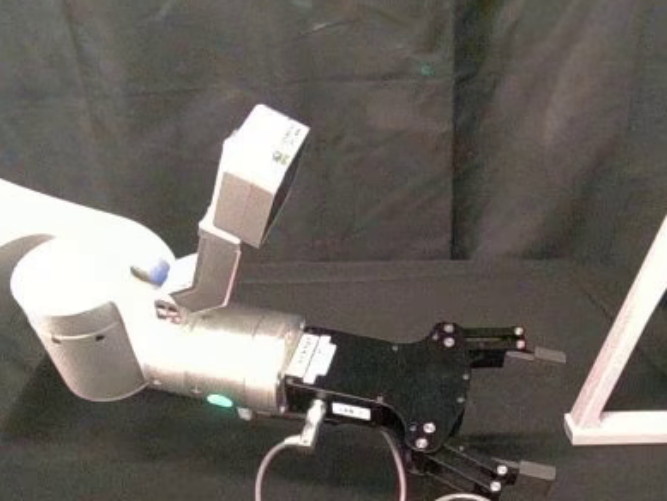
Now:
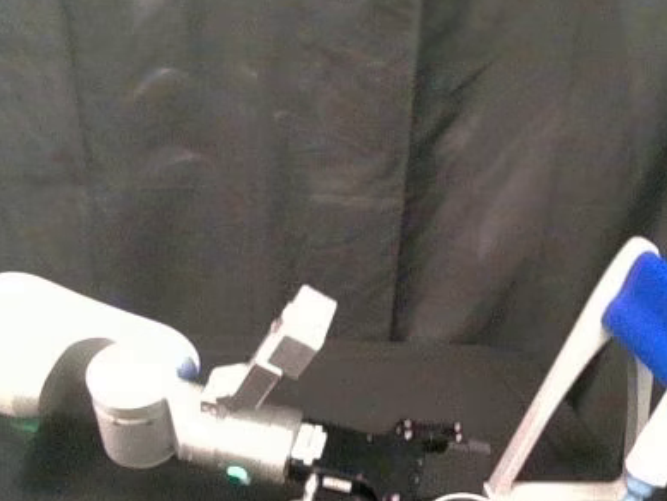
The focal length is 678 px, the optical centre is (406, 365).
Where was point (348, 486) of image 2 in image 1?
[367, 413]
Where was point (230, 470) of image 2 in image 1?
[212, 398]
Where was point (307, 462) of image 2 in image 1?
[308, 381]
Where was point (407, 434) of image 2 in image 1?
[447, 342]
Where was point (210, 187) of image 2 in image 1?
[221, 85]
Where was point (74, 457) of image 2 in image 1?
[66, 400]
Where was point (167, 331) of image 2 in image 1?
[129, 225]
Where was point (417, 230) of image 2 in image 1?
[472, 118]
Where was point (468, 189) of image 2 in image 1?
[533, 58]
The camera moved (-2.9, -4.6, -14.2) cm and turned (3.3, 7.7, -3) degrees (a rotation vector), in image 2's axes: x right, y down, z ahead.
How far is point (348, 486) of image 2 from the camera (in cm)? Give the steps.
Same point in image 1: (367, 413)
Lens distortion: small
Without the rotation = (367, 413) rotated by (-3.3, -7.7, 3) degrees = (270, 449)
Disparity in x = 270 - 348 = -78 px
Pixels from centre = 270 - 406 = -136 px
Depth = (focal length * move right - pixels from centre * move ahead) / disparity = (678 * (-2.9) - (-136) * (-14.2)) / (-78) = (-1966.2 - 1931.2) / (-78) = -3897.4 / (-78) = 50.0 cm
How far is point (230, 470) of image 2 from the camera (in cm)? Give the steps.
Same point in image 1: (212, 398)
Lens distortion: small
Without the rotation = (212, 398) rotated by (-3.3, -7.7, 3) degrees = (105, 427)
Disparity in x = 105 - 230 = -125 px
Pixels from centre = 105 - 406 = -301 px
Depth = (focal length * move right - pixels from centre * move ahead) / disparity = (678 * (-2.9) - (-301) * (-14.2)) / (-125) = (-1966.2 - 4274.2) / (-125) = -6240.4 / (-125) = 49.9 cm
